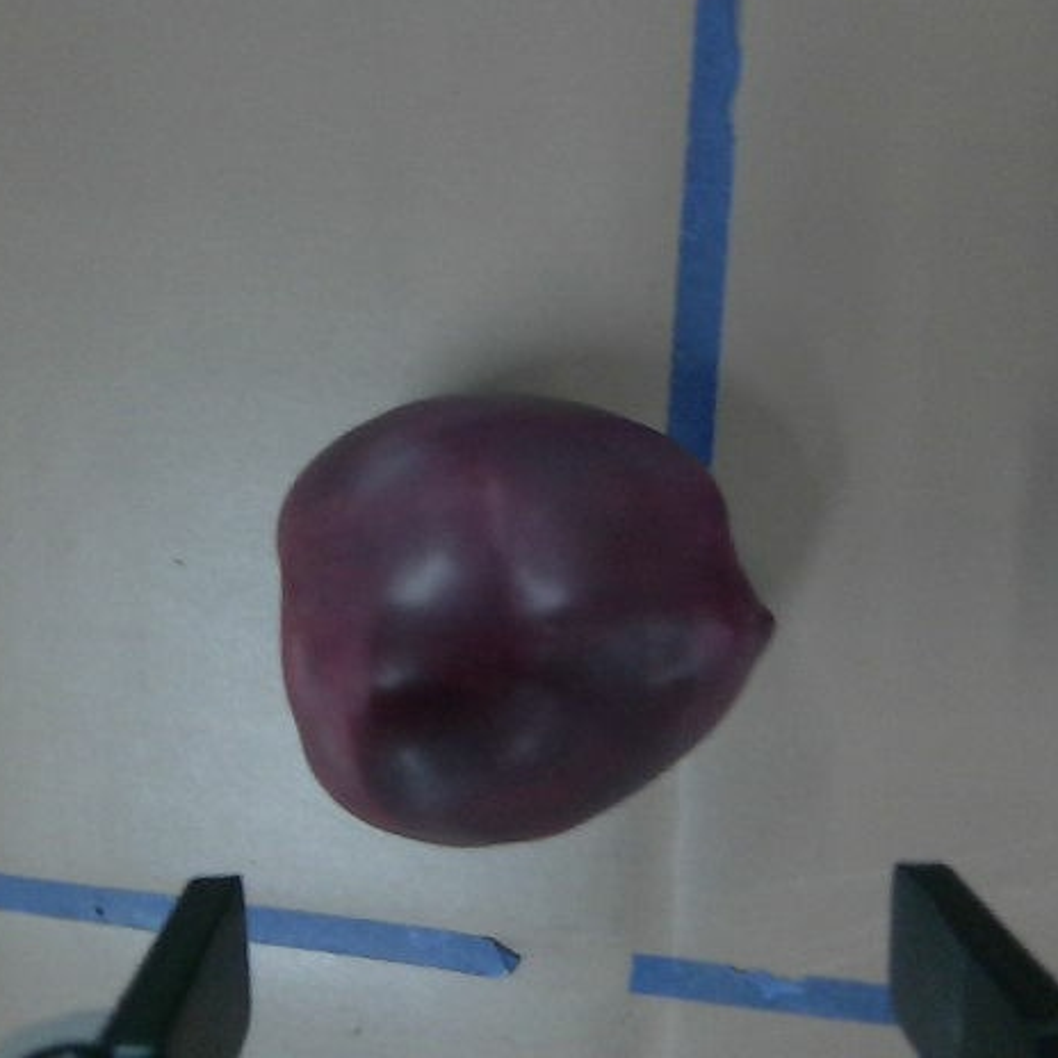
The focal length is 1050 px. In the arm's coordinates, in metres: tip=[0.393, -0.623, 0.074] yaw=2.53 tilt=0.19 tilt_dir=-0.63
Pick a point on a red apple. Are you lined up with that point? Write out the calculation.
Red apple: pixel (521, 612)
Where the gripper would land: (580, 837)
Offset right in the image ~ -0.008 m
Offset up in the image ~ 0.042 m
Image right, in the arm's axes = (cos(yaw), sin(yaw)) = (cos(2.53), sin(2.53)) = (-0.819, 0.574)
Image up, in the arm's axes = (-sin(yaw), cos(yaw)) = (-0.574, -0.819)
Move = offset right * image right + offset up * image up = -0.008 * (-0.819, 0.574) + 0.042 * (-0.574, -0.819) = (-0.018, -0.039) m
Target = tip + move = (0.393, -0.623) + (-0.018, -0.039) = (0.375, -0.662) m
Distance to move = sqrt((-0.018)**2 + (-0.039)**2) = 0.043 m
Lined up (within 0.02 m)? 0.043 >= 0.02, so no
